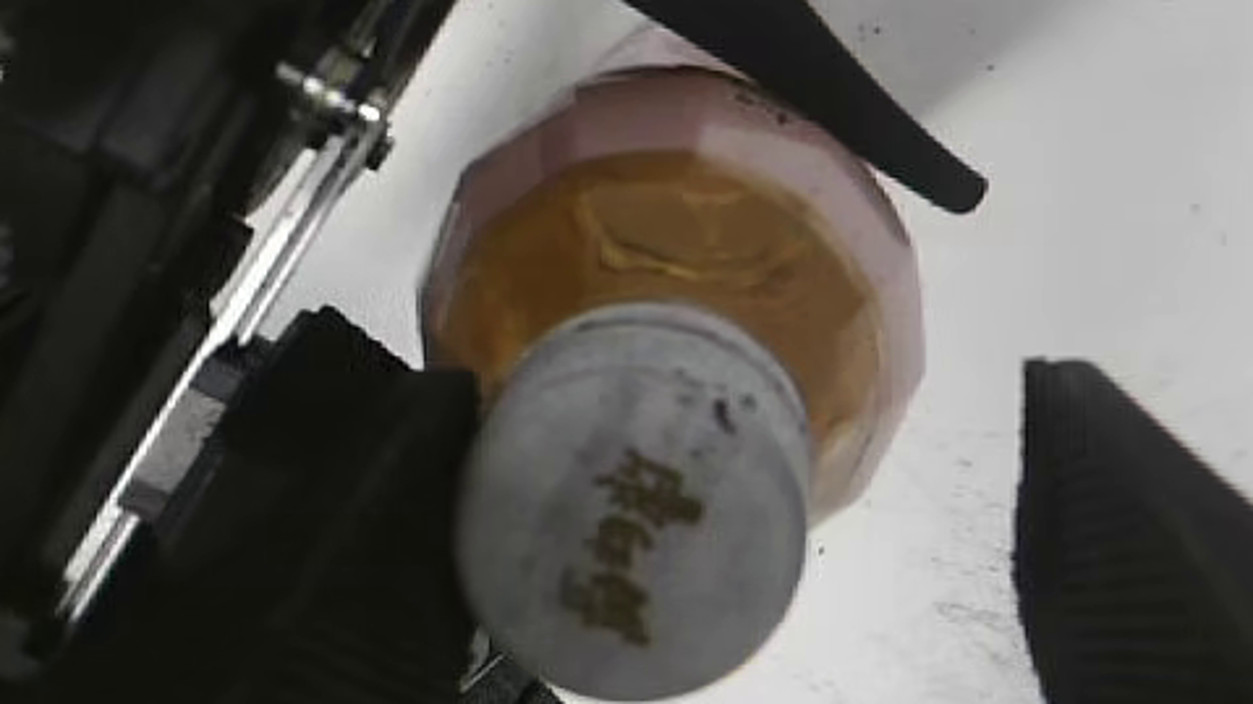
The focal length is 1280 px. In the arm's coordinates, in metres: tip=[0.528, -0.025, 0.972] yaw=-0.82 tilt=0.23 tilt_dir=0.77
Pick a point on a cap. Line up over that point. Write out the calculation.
Cap: pixel (636, 524)
Where the gripper would land: (758, 466)
Offset right in the image: about -0.011 m
Offset up in the image: about 0.002 m
Image right, in the arm's axes = (cos(yaw), sin(yaw)) = (cos(-0.82), sin(-0.82)) = (0.682, -0.731)
Image up, in the arm's axes = (-sin(yaw), cos(yaw)) = (0.731, 0.682)
Move = offset right * image right + offset up * image up = -0.011 * (0.682, -0.731) + 0.002 * (0.731, 0.682) = (-0.006, 0.009) m
Goal = tip + move = (0.528, -0.025) + (-0.006, 0.009) = (0.522, -0.016) m
Distance to move = sqrt((-0.006)^2 + 0.009^2) = 0.011 m
Already lined up (within 0.02 m)? 0.011 < 0.02, so yes
